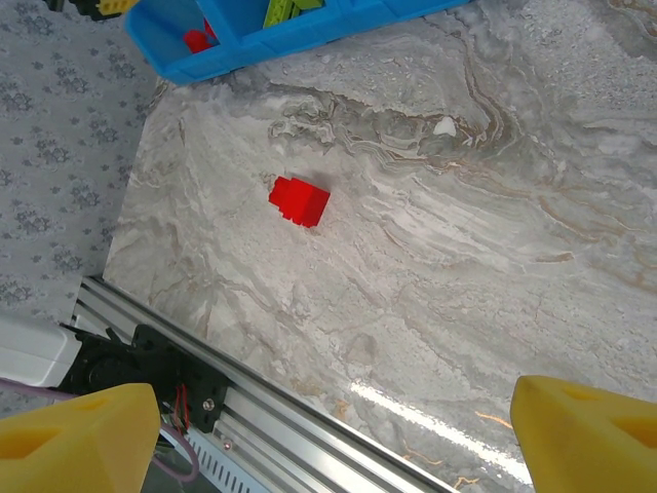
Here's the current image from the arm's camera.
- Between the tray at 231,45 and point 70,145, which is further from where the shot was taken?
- point 70,145
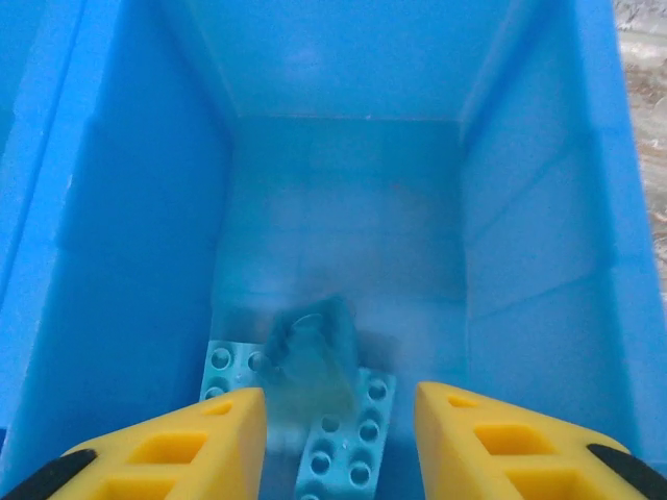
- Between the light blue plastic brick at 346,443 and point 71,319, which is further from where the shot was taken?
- the light blue plastic brick at 346,443
